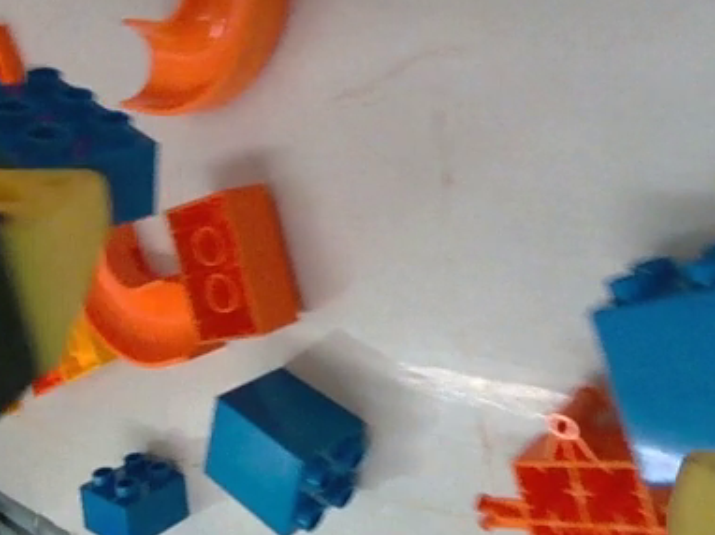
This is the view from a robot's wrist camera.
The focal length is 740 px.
The curved orange brick at column 212, row 47 is where the blue block at column 702, row 341 has to end up. Which way does it move, left or right?
left
From the camera's point of view, does the curved orange brick at column 212, row 47 need to move closer or farther to get to the blue brick at column 42, row 122?
closer
in the photo, which way should the gripper shift sideways to get out of the way of the blue brick at column 42, row 122?
right
To line up with the long orange studded lego at column 594, row 520, does the gripper go right or left?
right
What depth direction, closer to the camera or farther from it, takes the curved orange brick at column 212, row 47 to the blue block at column 702, row 341?
closer
Relative to the long orange studded lego at column 594, row 520, is the blue brick at column 42, row 122 up or down in the image?
up
Direction in the image for moving the long orange studded lego at column 594, row 520 to the curved orange brick at column 212, row 47? Answer up or down.
up
To place the curved orange brick at column 212, row 47 at the blue block at column 702, row 341, would a person move it down or up in the picture?
down
